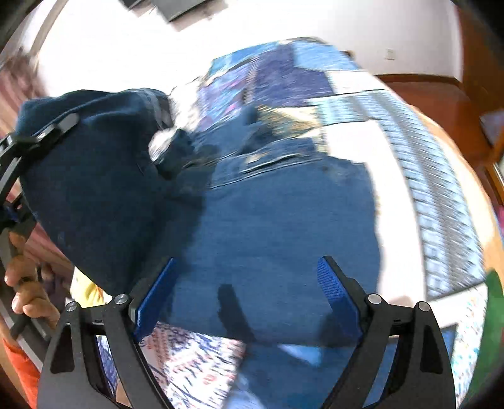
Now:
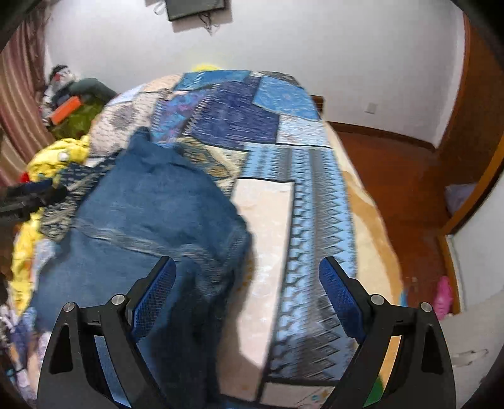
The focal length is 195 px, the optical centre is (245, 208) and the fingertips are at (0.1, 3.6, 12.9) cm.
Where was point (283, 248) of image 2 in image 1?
[400, 170]
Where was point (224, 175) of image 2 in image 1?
[307, 128]
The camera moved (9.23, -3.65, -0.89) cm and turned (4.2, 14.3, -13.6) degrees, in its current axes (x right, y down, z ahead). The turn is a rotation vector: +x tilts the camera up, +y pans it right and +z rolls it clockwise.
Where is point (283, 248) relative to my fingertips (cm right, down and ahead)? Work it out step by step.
Match in image 1: (400, 170)
Lens distortion: too large to triangulate
Depth ≈ 22.5 cm
Right of the camera ≈ 4.5 cm
Down from the camera ≈ 4.8 cm
From the fingertips = (right, down, depth) - fingertips = (4.5, 4.8, 22.5) - (0.1, 3.6, 12.9) = (4.4, 1.2, 9.6) cm
Between the fingers? no
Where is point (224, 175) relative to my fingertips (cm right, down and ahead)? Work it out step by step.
Match in image 1: (307, 128)
Lens distortion: too large to triangulate
Depth ≈ 33.5 cm
Right of the camera = (x - centre x) × depth / focal length = (224 - 245) × 33.5 / 195 = -3.6 cm
Down from the camera = (y - centre y) × depth / focal length = (175 - 208) × 33.5 / 195 = -5.7 cm
From the fingertips = (right, down, depth) - fingertips = (-3.6, -5.7, 33.5) - (0.1, 3.6, 12.9) = (-3.7, -9.3, 20.6) cm
Between the fingers? no
